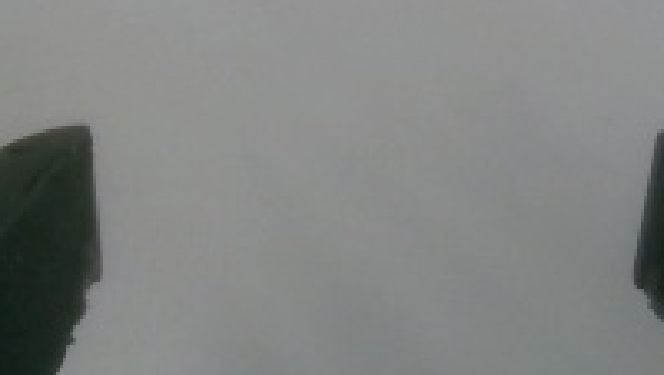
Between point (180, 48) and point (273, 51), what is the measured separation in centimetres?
3.3

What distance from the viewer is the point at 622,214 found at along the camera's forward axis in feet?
0.73

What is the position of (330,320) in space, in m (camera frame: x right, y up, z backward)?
(-0.001, -0.036, -0.200)

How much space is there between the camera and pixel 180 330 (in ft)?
0.65

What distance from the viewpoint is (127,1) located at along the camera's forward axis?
0.27 metres

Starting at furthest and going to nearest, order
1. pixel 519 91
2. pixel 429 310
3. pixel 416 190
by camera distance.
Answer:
pixel 519 91 → pixel 416 190 → pixel 429 310

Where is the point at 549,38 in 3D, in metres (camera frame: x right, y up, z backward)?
(0.079, 0.054, -0.261)

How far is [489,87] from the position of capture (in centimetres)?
24.7

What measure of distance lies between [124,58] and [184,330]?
4.11 inches

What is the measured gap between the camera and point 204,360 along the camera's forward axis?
0.19 meters

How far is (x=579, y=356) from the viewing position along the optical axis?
197mm

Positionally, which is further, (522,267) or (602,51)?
(602,51)

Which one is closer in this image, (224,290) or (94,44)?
(224,290)

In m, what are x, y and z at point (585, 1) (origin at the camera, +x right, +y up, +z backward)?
(0.096, 0.071, -0.272)

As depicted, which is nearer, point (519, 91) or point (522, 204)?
point (522, 204)

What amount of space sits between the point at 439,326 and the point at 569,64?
0.11 metres

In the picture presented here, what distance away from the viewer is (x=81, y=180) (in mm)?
92

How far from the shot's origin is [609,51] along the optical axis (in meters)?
0.26

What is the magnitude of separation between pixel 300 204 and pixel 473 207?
52 millimetres

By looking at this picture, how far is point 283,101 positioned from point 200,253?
0.06 metres

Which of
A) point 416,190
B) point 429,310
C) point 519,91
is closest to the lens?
point 429,310

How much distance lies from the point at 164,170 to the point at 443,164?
88 mm

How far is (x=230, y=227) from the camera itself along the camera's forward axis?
215 mm
